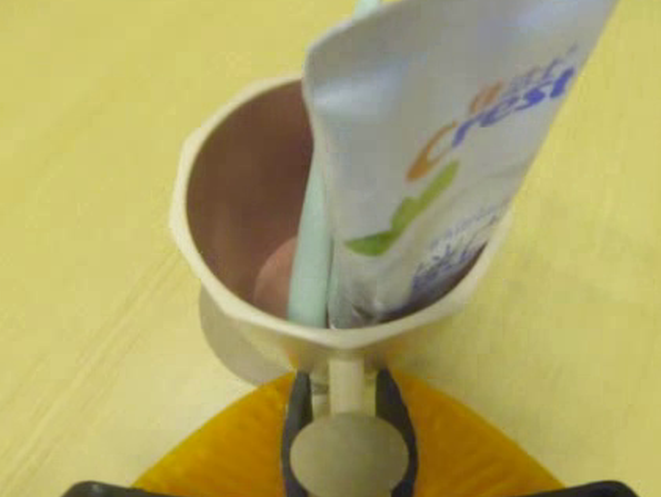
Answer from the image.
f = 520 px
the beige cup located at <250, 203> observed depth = 159 millimetres
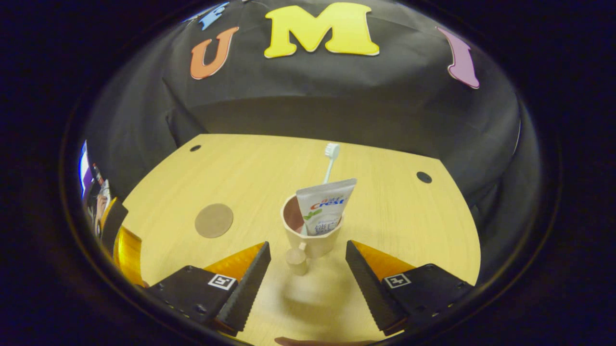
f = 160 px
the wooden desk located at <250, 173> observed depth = 413 millimetres
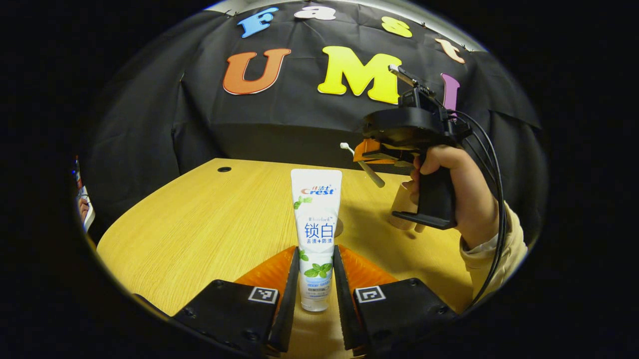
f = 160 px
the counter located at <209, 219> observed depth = 242 millimetres
